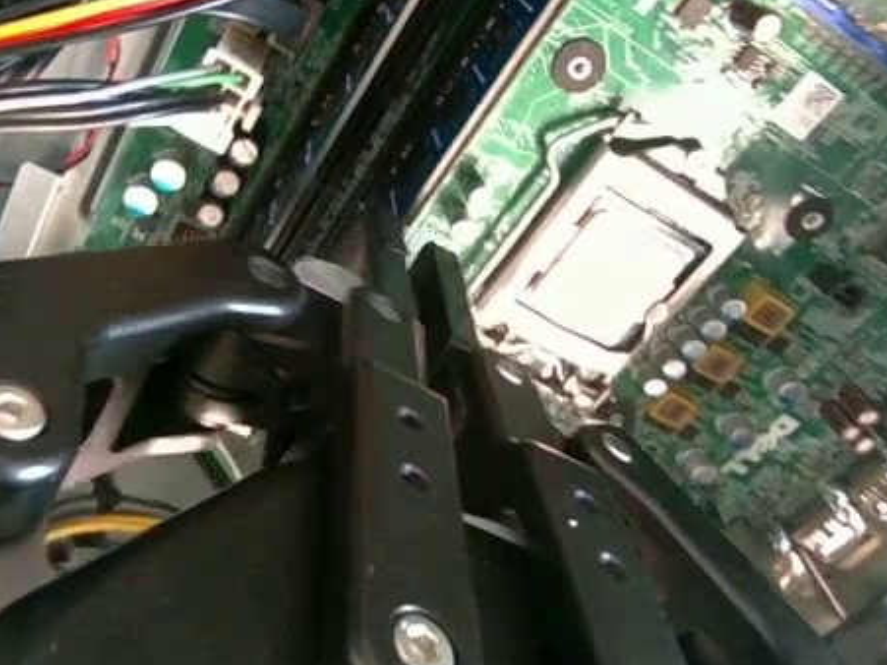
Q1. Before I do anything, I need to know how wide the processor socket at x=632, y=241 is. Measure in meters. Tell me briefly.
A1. To fit around the processor socket at x=632, y=241, the fingers should spread 0.056 m.

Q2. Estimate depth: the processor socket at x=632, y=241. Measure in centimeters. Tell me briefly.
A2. The estimated depth of the processor socket at x=632, y=241 from the camera is 19.1 cm.

